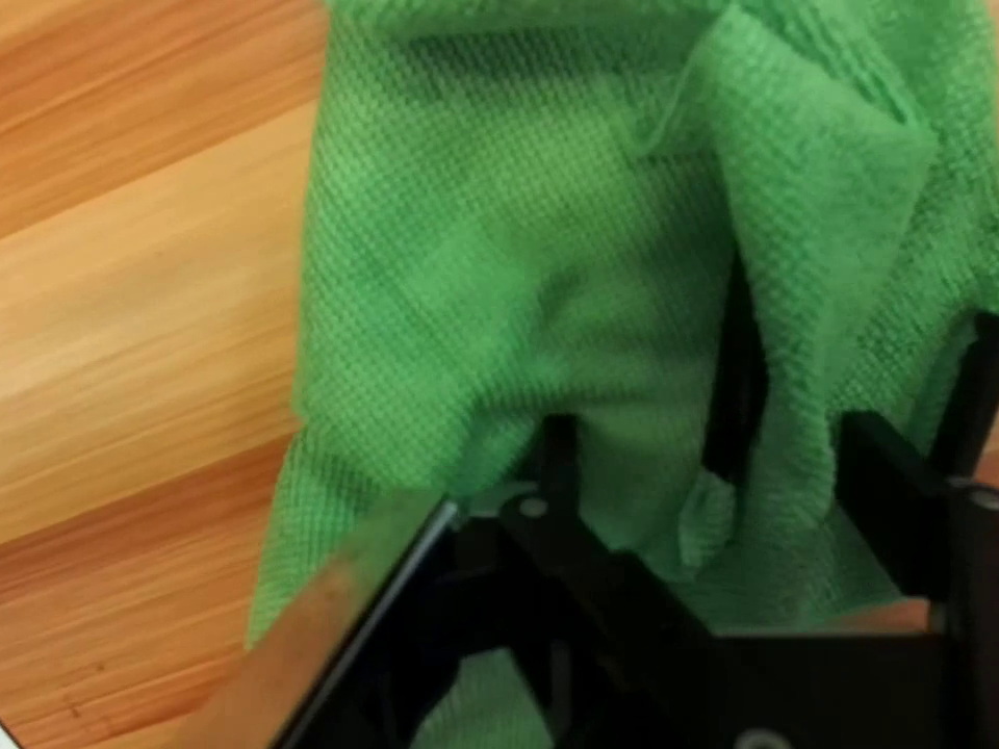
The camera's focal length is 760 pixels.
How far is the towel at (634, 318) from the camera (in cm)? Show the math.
Real size ≈ 13.4 cm
Edge pixels: (301, 318), (972, 318)
Size in the image = 972 - 301 = 671 px
Distance = focal length * real size / size in the image = 760 * 13.4 / 671 = 15.2 cm
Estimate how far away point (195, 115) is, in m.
0.146
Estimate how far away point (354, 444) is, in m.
0.150
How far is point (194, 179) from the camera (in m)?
0.150
